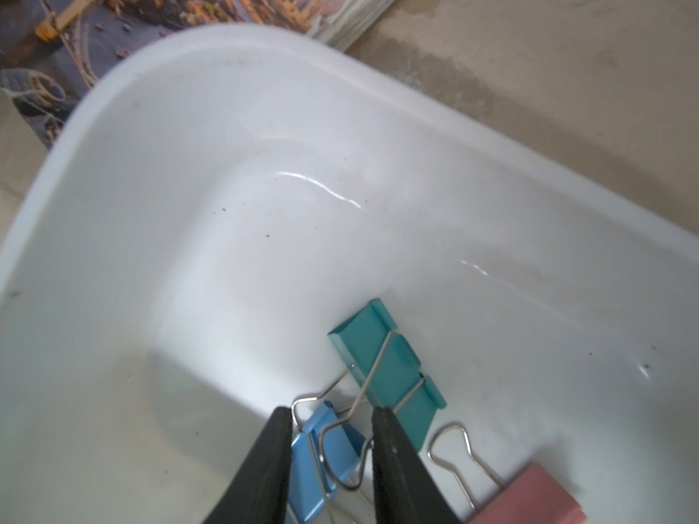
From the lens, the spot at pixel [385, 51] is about 14.1 cm away.
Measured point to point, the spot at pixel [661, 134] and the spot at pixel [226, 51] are 18.9 cm apart.
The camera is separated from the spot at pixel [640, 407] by 13.7 cm.
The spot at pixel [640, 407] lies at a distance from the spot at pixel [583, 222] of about 11.0 cm.
